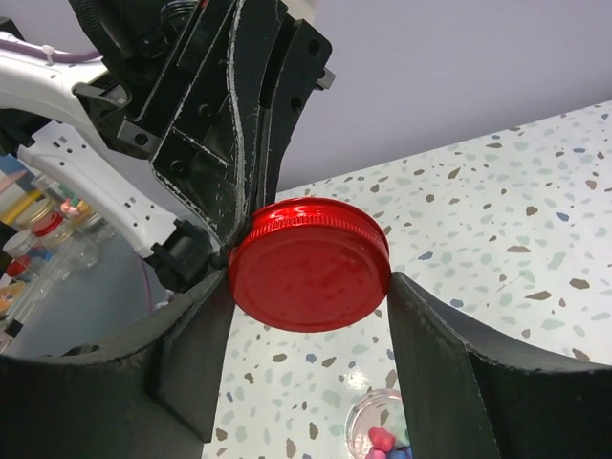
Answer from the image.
Operator: For my lab report, what is the width of the red round lid seen at <311, 270>?
A) 105 millimeters B) 57 millimeters
Robot: B
Operator: Let me know the depth of the red round lid seen at <311, 270>.
A) 69 millimeters B) 35 millimeters C) 18 millimeters D) 136 millimeters
Robot: D
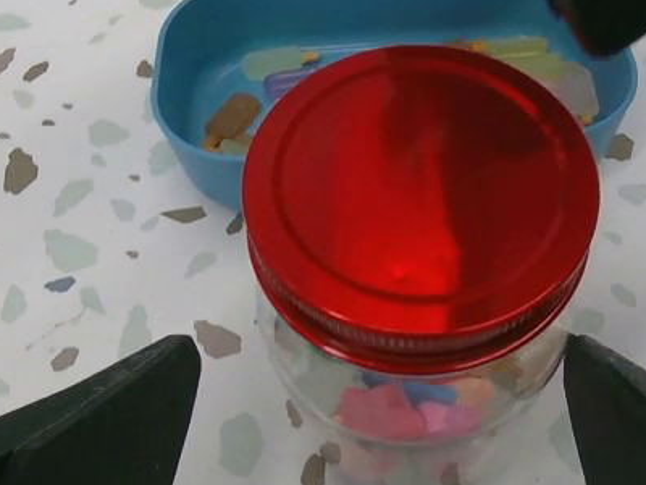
Operator: For my lab report, what is the width of the red lid seen at <420, 181>?
A) 101 millimeters B) 60 millimeters C) 170 millimeters D) 287 millimeters
Robot: B
Operator: Let me know the depth of the red lid seen at <420, 181>.
A) 236 millimeters B) 512 millimeters C) 1111 millimeters D) 109 millimeters
Robot: D
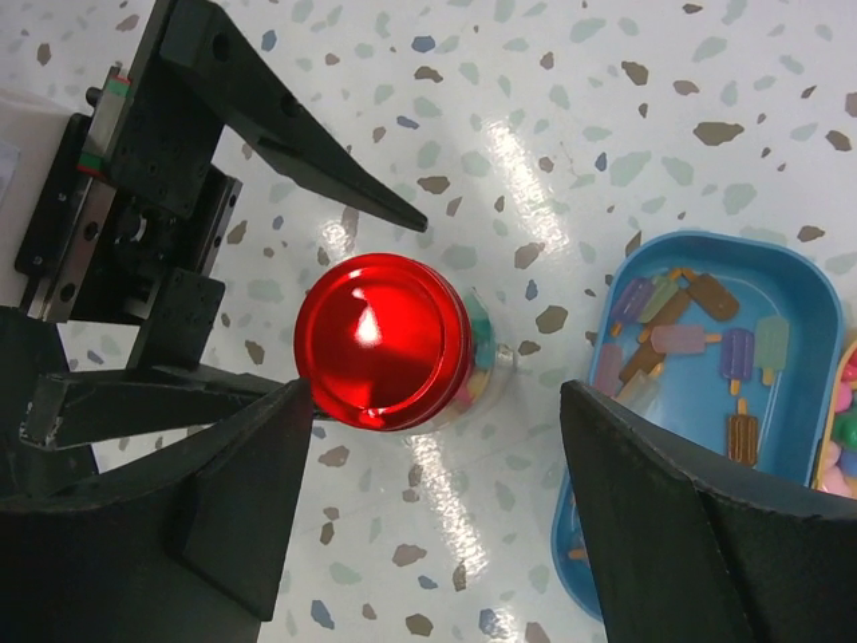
Operator: Let me know the depth of the red lid seen at <382, 331>.
A) 397 millimeters B) 183 millimeters
Robot: B
